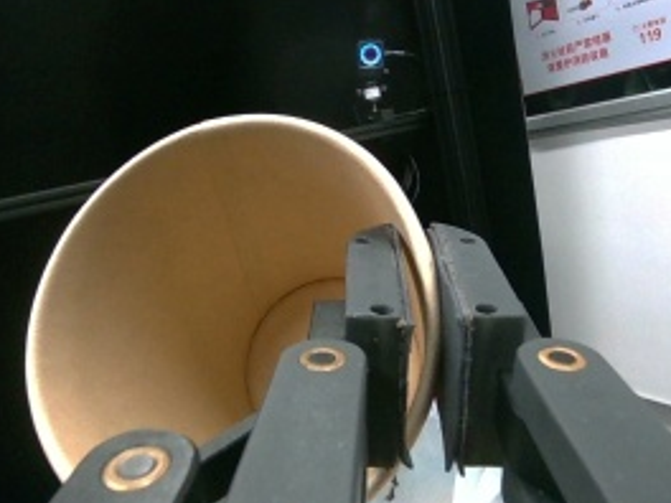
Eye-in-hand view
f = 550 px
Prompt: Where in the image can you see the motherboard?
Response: motherboard not found

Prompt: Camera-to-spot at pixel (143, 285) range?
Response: approximately 0.17 m

